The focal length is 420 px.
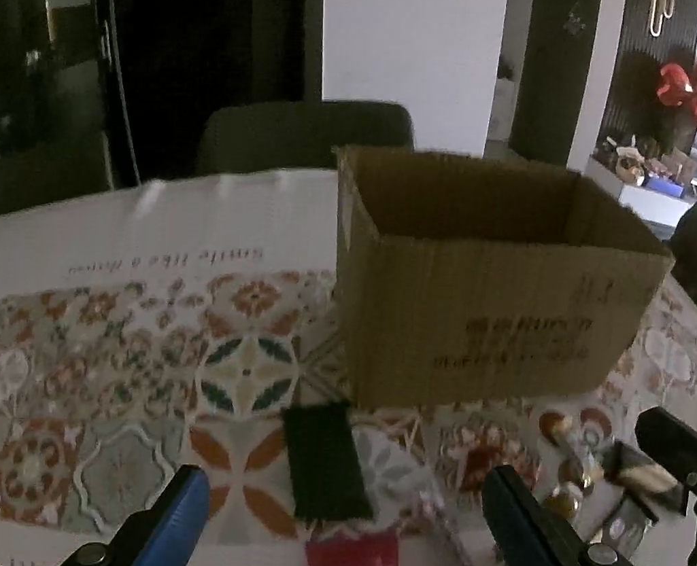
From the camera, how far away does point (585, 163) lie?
7.653 feet

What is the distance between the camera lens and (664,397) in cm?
32.0

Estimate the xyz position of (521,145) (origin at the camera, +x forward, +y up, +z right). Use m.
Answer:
(3.164, 1.203, 1.415)

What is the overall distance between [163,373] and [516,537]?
1.050 feet

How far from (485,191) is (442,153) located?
0.055 meters

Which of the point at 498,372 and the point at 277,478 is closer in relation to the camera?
the point at 277,478

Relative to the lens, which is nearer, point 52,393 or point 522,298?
point 522,298

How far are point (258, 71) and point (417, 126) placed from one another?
1.984ft

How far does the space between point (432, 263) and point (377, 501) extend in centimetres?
15.6

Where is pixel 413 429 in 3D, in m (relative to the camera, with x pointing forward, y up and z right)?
(0.292, -0.107, 0.048)

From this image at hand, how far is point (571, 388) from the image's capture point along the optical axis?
0.316 metres

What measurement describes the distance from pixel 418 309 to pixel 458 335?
3.8 centimetres

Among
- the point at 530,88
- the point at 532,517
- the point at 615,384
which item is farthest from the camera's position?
the point at 530,88

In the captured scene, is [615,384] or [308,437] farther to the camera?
[615,384]

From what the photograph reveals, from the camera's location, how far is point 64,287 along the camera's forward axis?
42.9 cm

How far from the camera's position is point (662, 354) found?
36.9 centimetres

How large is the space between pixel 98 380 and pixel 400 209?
305mm

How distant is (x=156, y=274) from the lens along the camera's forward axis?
44.3 cm

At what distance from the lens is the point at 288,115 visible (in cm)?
67.5

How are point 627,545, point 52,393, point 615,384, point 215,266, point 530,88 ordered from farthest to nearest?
1. point 530,88
2. point 215,266
3. point 615,384
4. point 52,393
5. point 627,545

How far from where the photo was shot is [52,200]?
65.0 centimetres

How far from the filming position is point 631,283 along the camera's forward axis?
0.242 meters

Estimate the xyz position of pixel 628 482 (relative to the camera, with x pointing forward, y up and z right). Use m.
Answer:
(0.243, -0.143, 0.220)
